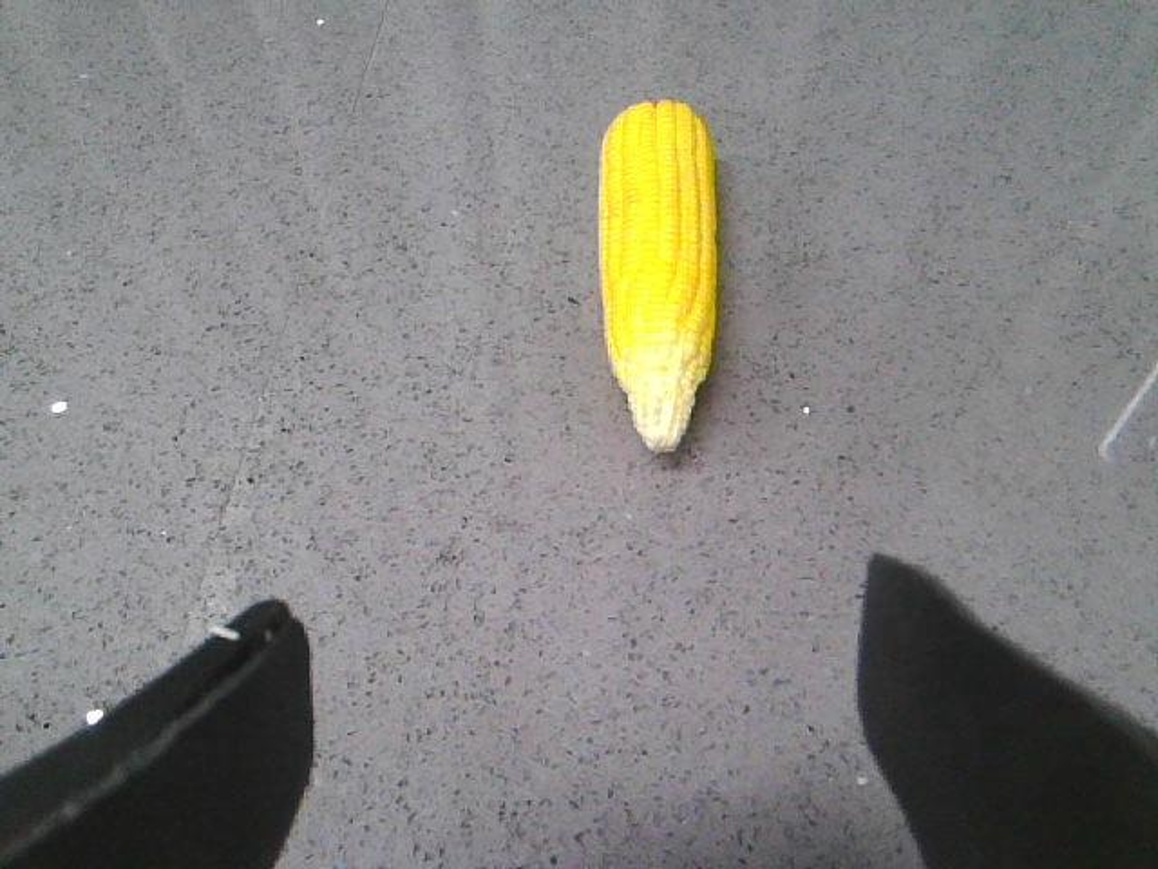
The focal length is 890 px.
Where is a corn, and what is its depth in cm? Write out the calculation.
Location: (659, 254)
Endpoints: (599, 276), (719, 276)
Apparent size = 719 - 599 = 120 px
Physical size: about 4.7 cm
Distance from the camera = focal length * physical size / apparent size = 890 * 4.7 / 120 = 34.9 cm
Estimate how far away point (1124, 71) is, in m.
0.497
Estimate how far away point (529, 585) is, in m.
0.309
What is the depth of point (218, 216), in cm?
42.6
